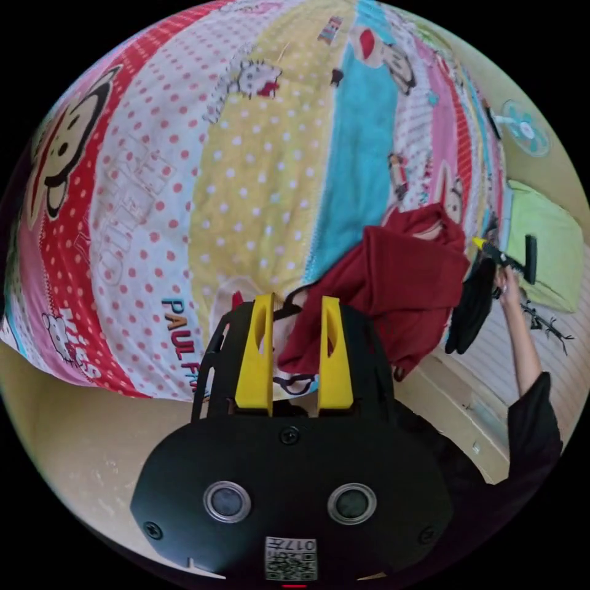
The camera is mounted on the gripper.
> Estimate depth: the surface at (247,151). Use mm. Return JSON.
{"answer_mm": 103}
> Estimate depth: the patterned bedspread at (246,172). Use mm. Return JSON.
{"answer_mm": 110}
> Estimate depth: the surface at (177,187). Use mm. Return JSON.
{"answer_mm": 95}
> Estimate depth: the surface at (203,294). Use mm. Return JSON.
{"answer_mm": 139}
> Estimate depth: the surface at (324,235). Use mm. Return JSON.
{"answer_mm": 159}
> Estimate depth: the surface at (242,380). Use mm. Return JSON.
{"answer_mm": 69}
